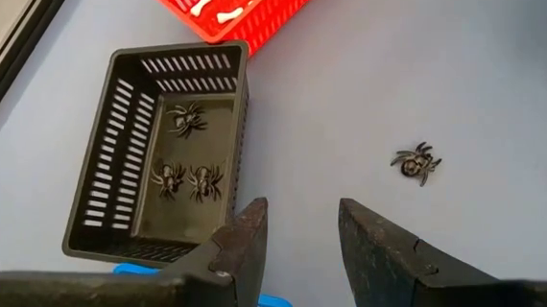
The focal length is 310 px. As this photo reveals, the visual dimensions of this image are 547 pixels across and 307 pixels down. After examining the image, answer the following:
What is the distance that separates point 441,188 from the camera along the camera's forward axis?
213mm

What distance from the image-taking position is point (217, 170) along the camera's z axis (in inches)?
9.81

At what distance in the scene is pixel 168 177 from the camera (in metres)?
0.254

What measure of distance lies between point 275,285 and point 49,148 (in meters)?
0.257

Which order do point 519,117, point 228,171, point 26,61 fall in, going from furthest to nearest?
point 26,61, point 519,117, point 228,171

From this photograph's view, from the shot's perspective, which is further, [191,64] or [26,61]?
[26,61]

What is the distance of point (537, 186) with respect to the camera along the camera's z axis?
0.201 m

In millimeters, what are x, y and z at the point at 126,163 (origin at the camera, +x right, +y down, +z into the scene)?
(-118, 8, 245)

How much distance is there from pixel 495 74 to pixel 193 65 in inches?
8.78

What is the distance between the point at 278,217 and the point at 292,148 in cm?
5.4

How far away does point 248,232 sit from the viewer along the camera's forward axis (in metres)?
0.077

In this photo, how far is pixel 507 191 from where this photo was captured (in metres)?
0.204

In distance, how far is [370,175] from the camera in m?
0.225

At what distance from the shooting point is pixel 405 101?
0.236 m

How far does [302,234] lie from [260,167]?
0.199ft

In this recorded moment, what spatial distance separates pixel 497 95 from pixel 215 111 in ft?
0.697

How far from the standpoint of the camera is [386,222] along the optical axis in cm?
8.5

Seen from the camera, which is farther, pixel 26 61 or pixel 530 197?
pixel 26 61

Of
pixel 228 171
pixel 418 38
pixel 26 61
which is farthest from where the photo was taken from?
pixel 26 61

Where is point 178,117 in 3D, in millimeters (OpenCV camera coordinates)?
(-83, -31, 271)

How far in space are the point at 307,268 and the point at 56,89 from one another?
12.22 inches

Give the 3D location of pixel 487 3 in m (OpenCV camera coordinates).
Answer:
(0.165, -0.116, 0.245)

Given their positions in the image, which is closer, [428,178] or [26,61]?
[428,178]
